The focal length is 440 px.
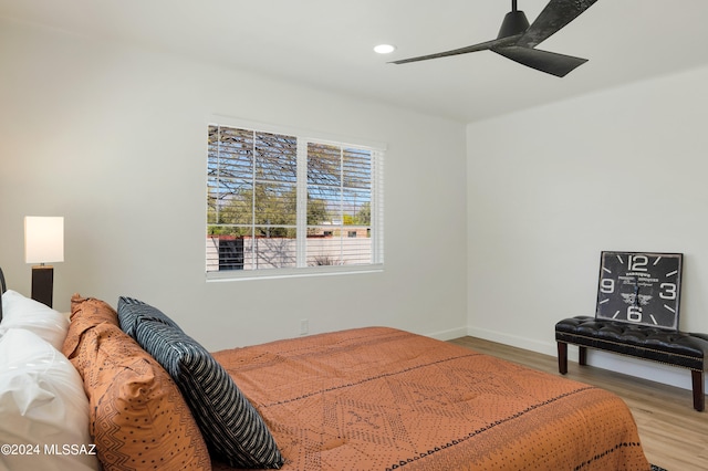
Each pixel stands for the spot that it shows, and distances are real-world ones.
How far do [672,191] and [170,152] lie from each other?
4111 mm

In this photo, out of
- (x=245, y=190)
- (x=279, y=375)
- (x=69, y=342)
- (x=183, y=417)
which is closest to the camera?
(x=183, y=417)

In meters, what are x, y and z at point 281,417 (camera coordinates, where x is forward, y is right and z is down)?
(1.54, -0.25, 0.63)

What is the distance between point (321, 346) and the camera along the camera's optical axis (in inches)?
96.2

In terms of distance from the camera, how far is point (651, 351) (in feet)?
10.9

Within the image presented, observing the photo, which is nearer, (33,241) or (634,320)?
(33,241)

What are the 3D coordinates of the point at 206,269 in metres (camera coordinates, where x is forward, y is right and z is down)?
(3.54, -1.18, 0.27)

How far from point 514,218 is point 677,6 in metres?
2.63

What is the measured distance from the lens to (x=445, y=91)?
420 centimetres

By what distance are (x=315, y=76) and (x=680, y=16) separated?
2579 mm

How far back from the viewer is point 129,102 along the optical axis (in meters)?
3.19

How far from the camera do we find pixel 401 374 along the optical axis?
199 centimetres

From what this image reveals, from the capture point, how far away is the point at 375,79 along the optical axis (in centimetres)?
387

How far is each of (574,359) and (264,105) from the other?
382 cm

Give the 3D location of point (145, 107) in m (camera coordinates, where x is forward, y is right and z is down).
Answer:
(3.26, -1.54, -0.94)

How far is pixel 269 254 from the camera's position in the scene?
3.91 m

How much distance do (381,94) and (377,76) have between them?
50 centimetres

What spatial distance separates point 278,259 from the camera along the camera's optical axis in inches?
156

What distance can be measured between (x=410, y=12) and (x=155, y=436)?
261 cm

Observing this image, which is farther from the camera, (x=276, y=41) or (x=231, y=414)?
(x=276, y=41)

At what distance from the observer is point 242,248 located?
3.76 m

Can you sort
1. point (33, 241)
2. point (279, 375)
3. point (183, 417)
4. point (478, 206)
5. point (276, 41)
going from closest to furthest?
point (183, 417), point (279, 375), point (33, 241), point (276, 41), point (478, 206)

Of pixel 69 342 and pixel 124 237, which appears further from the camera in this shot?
pixel 124 237
